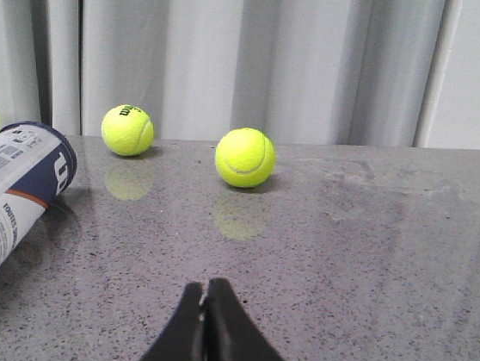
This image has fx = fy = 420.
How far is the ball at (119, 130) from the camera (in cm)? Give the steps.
True size ≈ 6.6 cm
Opposite edges: (101, 130), (153, 130)
Apparent size = 153 - 101 = 52 px
Depth = focal length × true size / apparent size = 420 × 6.6 / 52 = 53.3 cm
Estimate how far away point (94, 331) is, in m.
0.250
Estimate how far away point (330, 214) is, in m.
0.427
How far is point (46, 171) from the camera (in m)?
0.355
